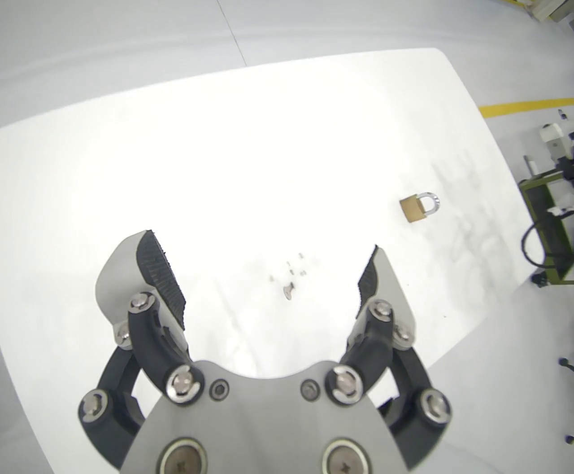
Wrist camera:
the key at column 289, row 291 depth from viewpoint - 31 centimetres
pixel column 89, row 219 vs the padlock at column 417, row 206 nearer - pixel column 89, row 219
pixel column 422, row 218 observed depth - 36 centimetres
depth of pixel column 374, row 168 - 38 centimetres
